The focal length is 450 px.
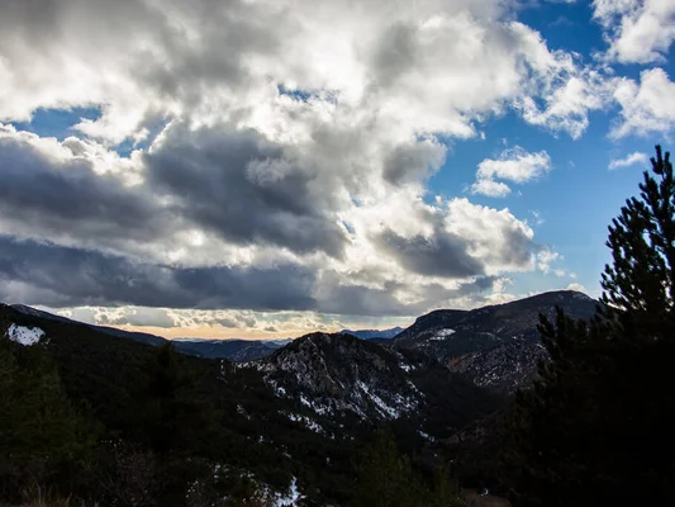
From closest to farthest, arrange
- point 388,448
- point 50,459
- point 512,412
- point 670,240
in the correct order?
point 670,240 < point 512,412 < point 50,459 < point 388,448

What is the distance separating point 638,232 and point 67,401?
3731 cm

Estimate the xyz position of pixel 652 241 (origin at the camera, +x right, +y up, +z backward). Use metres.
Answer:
(9.33, 0.35, -13.80)

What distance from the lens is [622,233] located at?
14.3m

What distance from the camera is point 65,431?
1077 inches

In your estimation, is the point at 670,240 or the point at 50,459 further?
the point at 50,459

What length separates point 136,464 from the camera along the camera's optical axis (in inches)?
784

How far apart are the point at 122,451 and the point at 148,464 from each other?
7.99 feet

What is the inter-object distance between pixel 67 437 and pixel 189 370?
8.30 m

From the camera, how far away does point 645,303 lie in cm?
1142

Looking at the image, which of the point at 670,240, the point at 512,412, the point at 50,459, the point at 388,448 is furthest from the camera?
the point at 388,448

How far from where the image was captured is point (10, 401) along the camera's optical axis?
21428 mm

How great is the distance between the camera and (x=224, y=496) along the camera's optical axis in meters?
30.8

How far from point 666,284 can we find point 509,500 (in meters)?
7.44

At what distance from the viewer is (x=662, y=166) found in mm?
14273

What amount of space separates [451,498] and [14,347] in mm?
34180

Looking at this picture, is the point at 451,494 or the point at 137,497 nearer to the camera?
the point at 137,497

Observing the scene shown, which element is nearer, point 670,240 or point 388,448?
point 670,240

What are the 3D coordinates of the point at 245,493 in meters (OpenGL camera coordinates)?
(-6.63, -17.14, -32.11)

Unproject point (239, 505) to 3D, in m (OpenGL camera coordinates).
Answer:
(-5.45, -13.98, -24.99)

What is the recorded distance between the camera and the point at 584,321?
1594 cm

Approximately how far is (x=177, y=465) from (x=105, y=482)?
4.08 metres

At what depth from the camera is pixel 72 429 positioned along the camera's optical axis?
93.3 ft
